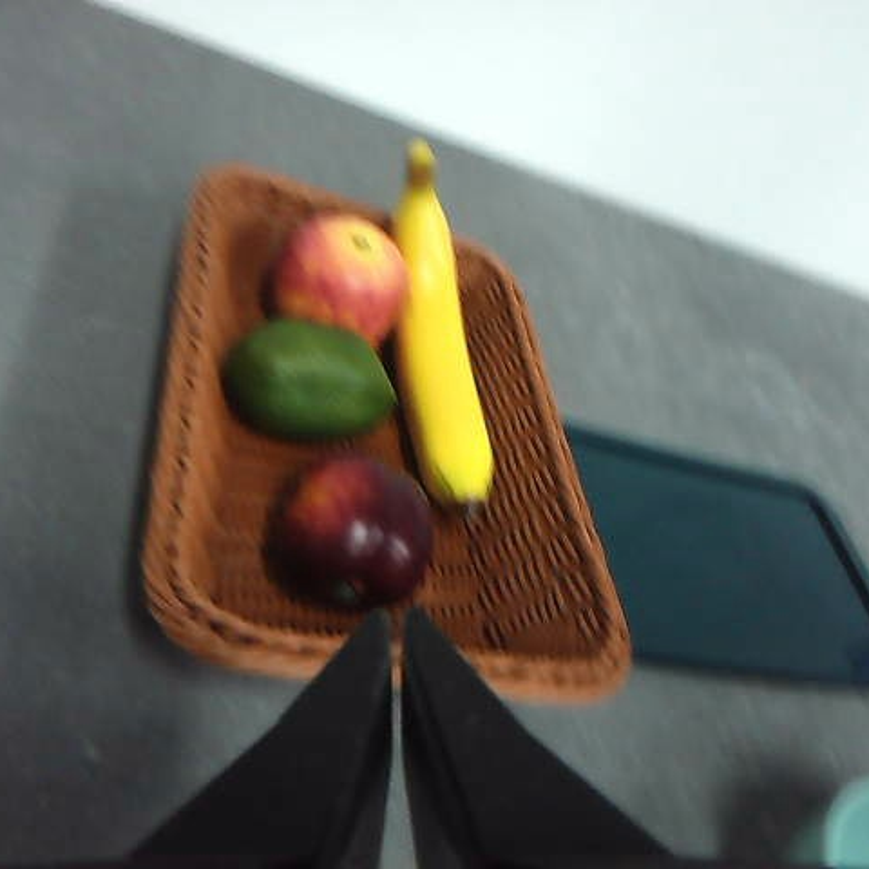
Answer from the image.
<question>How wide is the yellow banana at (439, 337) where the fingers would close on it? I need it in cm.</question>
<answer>about 3.6 cm</answer>
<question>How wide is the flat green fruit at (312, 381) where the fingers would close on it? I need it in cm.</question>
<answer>about 5.5 cm</answer>
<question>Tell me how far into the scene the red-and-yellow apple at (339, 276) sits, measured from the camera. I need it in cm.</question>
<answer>about 40.1 cm</answer>
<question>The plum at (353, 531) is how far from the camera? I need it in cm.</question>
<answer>about 31.6 cm</answer>
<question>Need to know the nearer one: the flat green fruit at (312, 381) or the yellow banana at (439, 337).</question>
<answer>the flat green fruit</answer>
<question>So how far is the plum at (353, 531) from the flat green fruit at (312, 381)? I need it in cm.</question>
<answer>about 8.2 cm</answer>
